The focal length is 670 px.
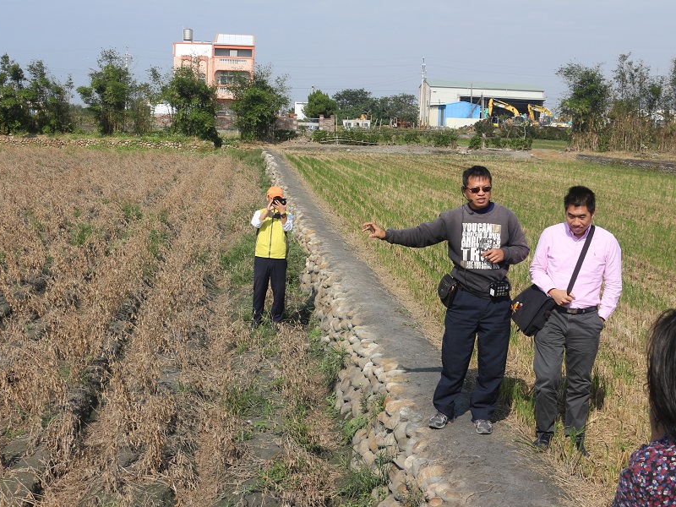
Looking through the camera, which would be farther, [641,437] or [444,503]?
[641,437]

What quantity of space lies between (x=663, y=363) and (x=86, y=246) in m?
10.6

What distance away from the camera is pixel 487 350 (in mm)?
4426

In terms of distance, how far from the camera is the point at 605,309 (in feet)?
13.3

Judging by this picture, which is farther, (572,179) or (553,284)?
(572,179)

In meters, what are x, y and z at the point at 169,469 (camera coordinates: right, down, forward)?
(-1.25, 1.60, 5.00)

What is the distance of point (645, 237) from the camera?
528 inches

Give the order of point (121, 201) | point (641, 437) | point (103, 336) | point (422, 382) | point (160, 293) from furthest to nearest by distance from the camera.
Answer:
point (121, 201) → point (160, 293) → point (103, 336) → point (422, 382) → point (641, 437)

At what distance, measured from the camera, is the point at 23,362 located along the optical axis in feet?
20.2

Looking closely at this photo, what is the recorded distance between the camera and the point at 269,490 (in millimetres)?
4975

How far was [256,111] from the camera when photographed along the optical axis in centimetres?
5091

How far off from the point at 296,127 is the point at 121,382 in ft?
207

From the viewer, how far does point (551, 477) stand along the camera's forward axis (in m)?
3.83

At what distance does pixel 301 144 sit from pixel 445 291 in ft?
158

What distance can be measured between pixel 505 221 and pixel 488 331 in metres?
0.75

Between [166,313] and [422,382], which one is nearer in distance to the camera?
[422,382]

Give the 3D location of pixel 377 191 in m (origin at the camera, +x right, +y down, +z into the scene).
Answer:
(1.23, -1.94, 20.87)

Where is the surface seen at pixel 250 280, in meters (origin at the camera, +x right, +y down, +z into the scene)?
(-1.40, 0.44, 10.72)

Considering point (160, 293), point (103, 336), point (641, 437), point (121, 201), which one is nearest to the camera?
point (641, 437)

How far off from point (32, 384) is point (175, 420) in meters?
1.23

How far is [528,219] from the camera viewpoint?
51.6 ft

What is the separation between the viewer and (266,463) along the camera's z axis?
5.23m

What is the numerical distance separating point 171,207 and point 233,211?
1.48m
